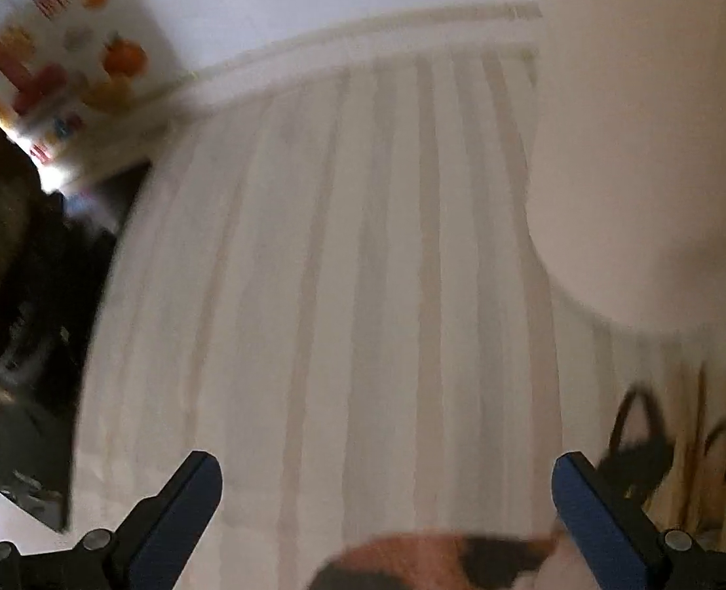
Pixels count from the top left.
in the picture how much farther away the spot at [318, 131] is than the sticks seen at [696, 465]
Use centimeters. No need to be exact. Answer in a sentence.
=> The distance from the camera to the spot at [318, 131] minus the distance to the sticks seen at [696, 465] comes out to 18 centimeters.
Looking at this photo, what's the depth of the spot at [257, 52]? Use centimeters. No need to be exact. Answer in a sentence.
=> The distance between the camera and the spot at [257, 52] comes out to 36 centimeters.
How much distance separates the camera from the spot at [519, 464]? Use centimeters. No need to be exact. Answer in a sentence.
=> The range from the camera to the spot at [519, 464] is 19 centimeters.
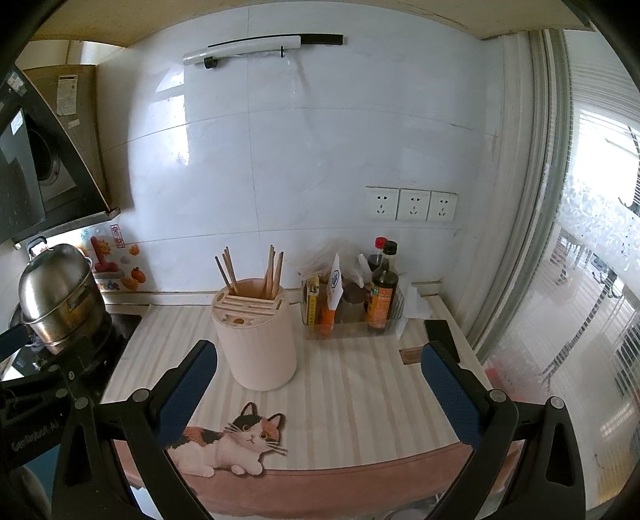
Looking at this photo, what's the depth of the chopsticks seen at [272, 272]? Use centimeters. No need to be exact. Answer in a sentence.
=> The distance between the camera and the chopsticks seen at [272, 272] comes out to 47 centimeters.
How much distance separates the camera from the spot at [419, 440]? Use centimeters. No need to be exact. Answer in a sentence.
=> The range from the camera to the spot at [419, 440] is 38 centimeters.
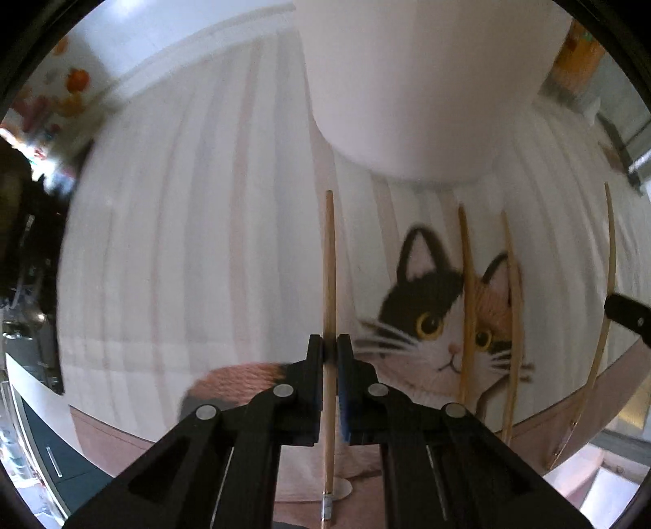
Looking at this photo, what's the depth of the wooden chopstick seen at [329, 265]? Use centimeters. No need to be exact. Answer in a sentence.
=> The distance between the camera and the wooden chopstick seen at [329, 265] comes out to 15 centimeters.
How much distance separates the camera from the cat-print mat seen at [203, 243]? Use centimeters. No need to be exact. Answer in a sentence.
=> The range from the camera to the cat-print mat seen at [203, 243] is 17 centimeters.
